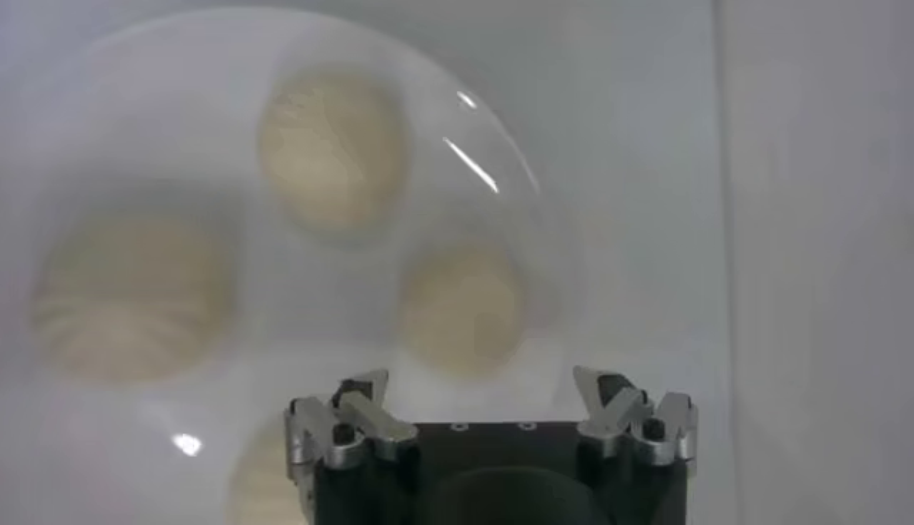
width of the steamed baozi at (333, 150) (centimetres)	8.1
farther from camera (the steamed baozi at (333, 150) vs the plate at (556, 270))	plate
